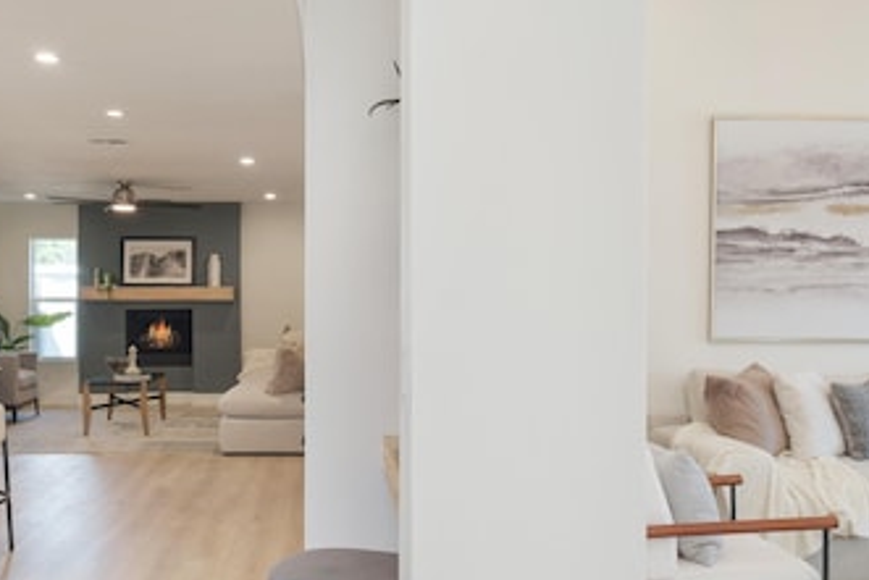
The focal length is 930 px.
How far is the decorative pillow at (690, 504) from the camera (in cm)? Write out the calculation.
Edges: (677, 450), (707, 565)
True span ~ 37.3 cm
Span in the image = sqrt((707 - 677)**2 + (565 - 450)**2) = 119 px
Distance = focal length * true span / span in the image = 930 * 37.3 / 119 = 291.5 cm
